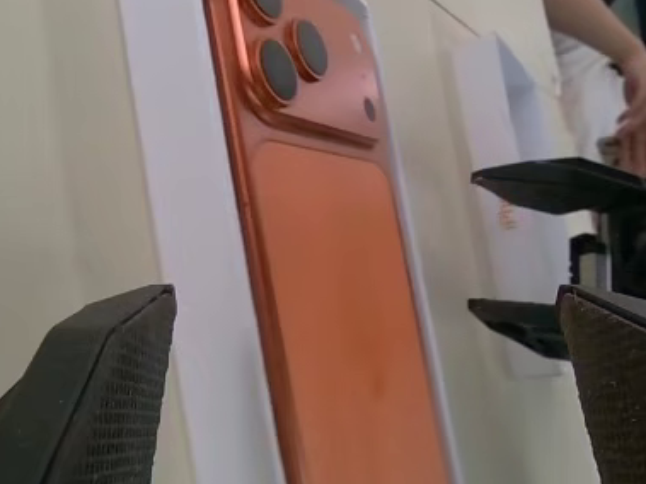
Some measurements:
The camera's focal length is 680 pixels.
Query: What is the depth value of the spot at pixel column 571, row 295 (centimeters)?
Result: The depth is 10.2 cm.
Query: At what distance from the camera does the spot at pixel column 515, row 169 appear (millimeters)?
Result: Approximately 247 mm.
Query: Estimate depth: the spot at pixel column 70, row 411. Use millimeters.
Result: Estimated at 65 mm.
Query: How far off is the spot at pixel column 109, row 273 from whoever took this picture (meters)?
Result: It's 0.134 m away.
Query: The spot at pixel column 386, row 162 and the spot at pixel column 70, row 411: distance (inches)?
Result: My estimate is 6.8 in.
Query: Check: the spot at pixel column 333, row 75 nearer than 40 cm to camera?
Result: Yes.
